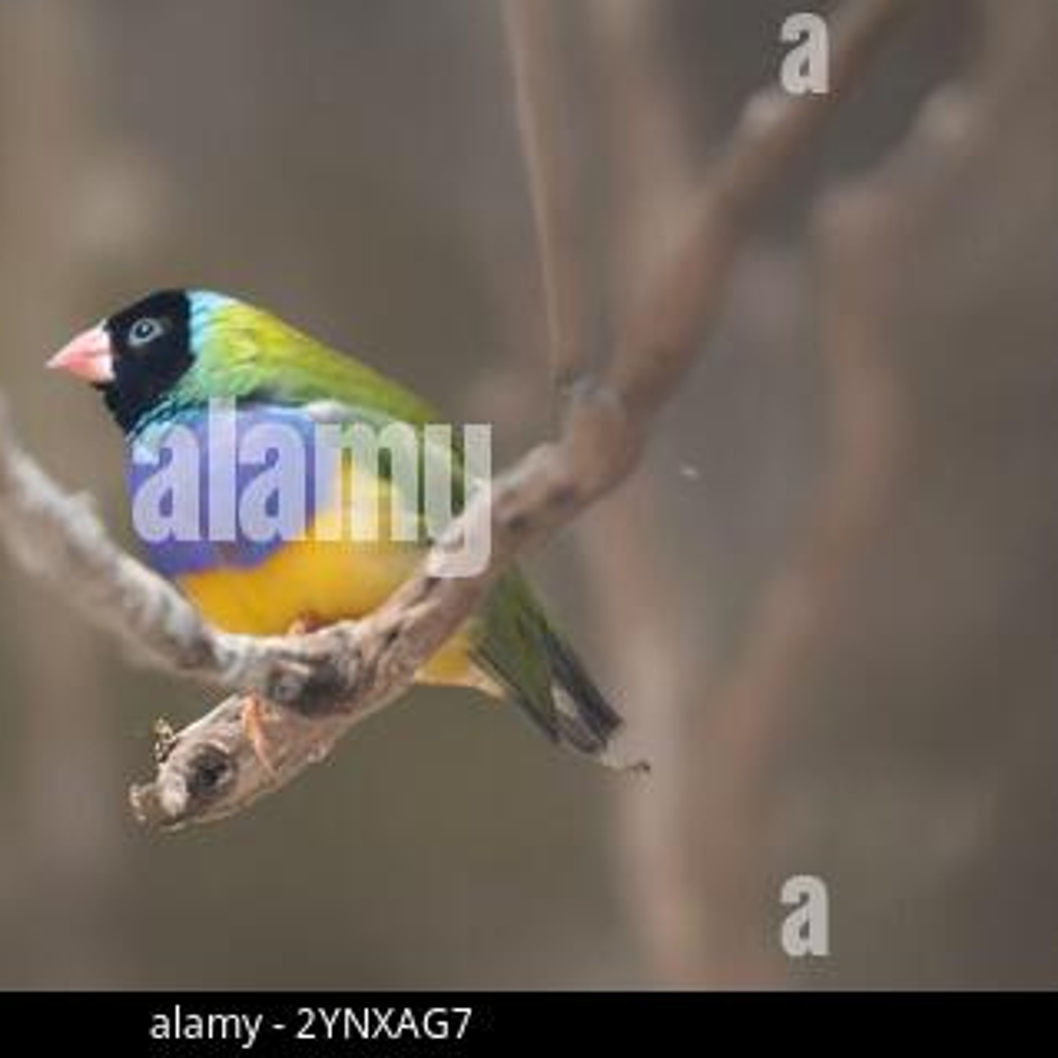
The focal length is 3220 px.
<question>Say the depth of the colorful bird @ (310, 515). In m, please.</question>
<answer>0.557</answer>
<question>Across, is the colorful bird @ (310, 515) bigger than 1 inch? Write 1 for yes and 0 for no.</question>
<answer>1</answer>
